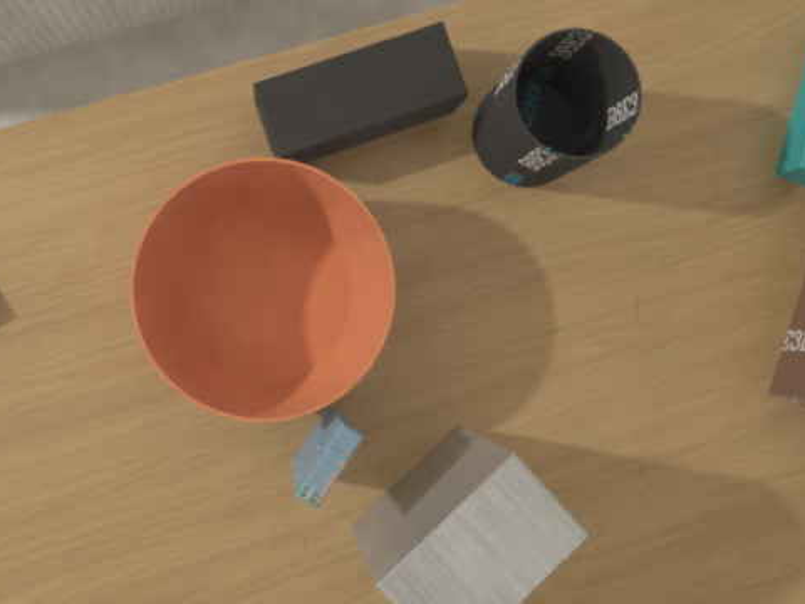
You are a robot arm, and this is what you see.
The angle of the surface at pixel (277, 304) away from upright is 90°.
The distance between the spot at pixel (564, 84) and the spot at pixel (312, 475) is 21.5 cm.
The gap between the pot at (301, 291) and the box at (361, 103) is 0.7 cm.
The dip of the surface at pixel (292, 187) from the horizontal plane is 76°.
